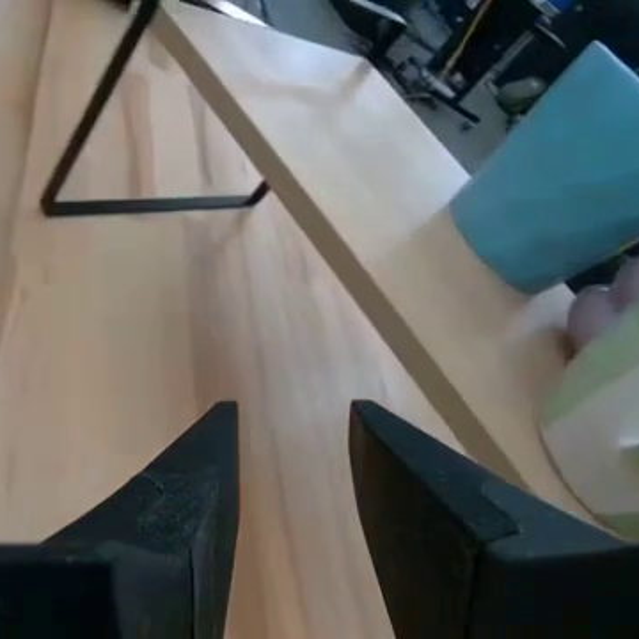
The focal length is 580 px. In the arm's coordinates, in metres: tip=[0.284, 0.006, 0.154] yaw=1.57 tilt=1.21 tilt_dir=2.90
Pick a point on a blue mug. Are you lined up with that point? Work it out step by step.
Blue mug: at (588, 169)
Where the gripper would land, going straight down: below the picture
Gap right in the picture ≈ 0.144 m
Gap up in the picture ≈ 0.166 m
Picture right, in the arm's axes = (cos(yaw), sin(yaw)) = (cos(1.57), sin(1.57)) = (0.001, 1.000)
Picture up, in the arm's axes = (-sin(yaw), cos(yaw)) = (-1.000, 0.001)
Move = gap right × picture right + gap up × picture up = 0.144 × (0.001, 1.000) + 0.166 × (-1.000, 0.001) = (-0.166, 0.144) m
New position = tip + move = (0.284, 0.006) + (-0.166, 0.144) = (0.118, 0.150) m
Distance to move = √((-0.166)² + 0.144²) = 0.220 m
Lined up (within 0.02 m)? 0.220 ≥ 0.02, so no
